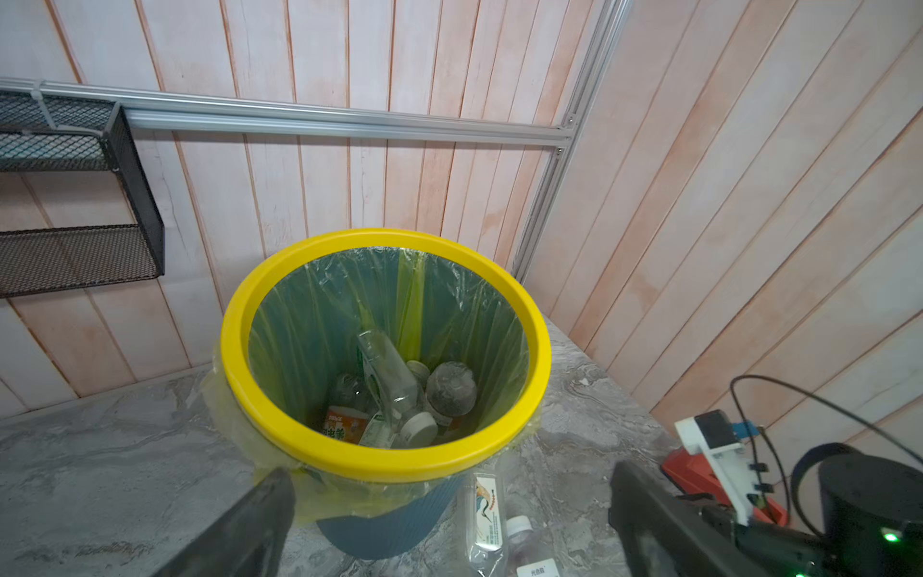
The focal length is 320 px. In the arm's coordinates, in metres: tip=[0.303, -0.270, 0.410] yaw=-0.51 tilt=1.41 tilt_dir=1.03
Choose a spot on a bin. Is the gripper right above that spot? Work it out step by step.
Bin: at (405, 283)
Going straight down, the gripper lands: below the image
Error right in the image ≈ -0.031 m
Error up in the image ≈ 0.301 m
Image right, in the arm's axes = (cos(yaw), sin(yaw)) = (cos(-0.51), sin(-0.51)) = (0.873, -0.488)
Image up, in the arm's axes = (-sin(yaw), cos(yaw)) = (0.488, 0.873)
Move = error right × image right + error up × image up = -0.031 × (0.873, -0.488) + 0.301 × (0.488, 0.873) = (0.120, 0.278) m
New position = tip + move = (0.303, -0.270) + (0.120, 0.278) = (0.423, 0.008) m
Distance to move = √(0.120² + 0.278²) = 0.303 m
Lined up (within 0.02 m)? 0.303 ≥ 0.02, so no
